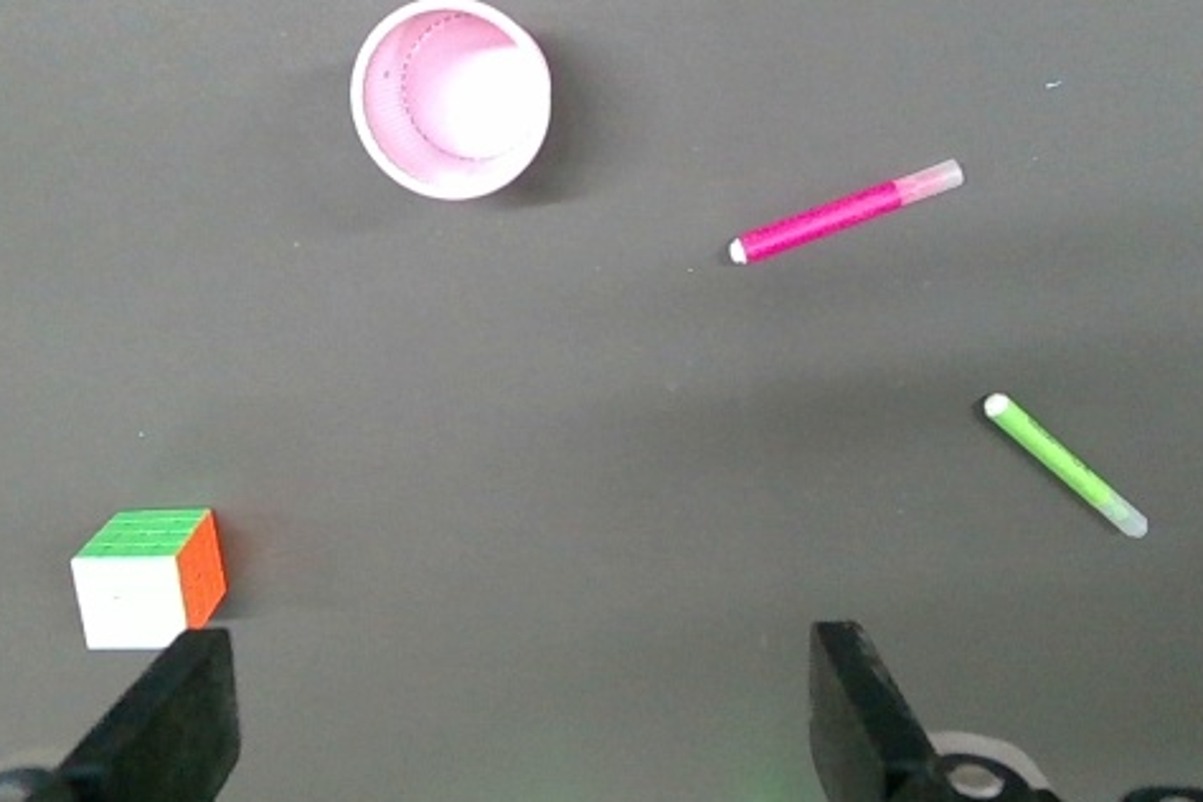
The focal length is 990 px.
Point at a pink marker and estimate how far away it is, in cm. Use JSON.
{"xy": [904, 191], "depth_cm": 55.0}
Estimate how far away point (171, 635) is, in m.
0.567
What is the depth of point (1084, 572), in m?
0.619
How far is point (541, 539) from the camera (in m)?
0.615
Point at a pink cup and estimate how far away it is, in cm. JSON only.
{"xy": [447, 79], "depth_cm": 53.2}
